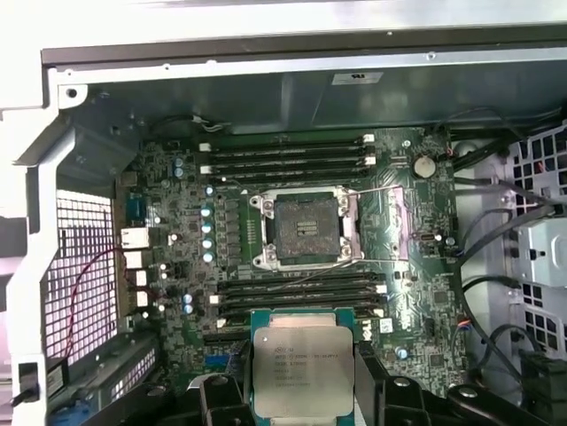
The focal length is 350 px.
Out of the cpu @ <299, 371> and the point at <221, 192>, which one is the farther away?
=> Between the point at <221, 192> and the cpu @ <299, 371>, the one that lies farther from the camera is the point at <221, 192>.
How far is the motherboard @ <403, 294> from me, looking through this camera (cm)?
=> The distance from the camera to the motherboard @ <403, 294> is 32.8 cm.
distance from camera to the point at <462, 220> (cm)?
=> From the viewpoint of this photo, the point at <462, 220> is 34.6 cm away.
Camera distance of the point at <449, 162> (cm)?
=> The point at <449, 162> appears at a camera distance of 33.4 cm.
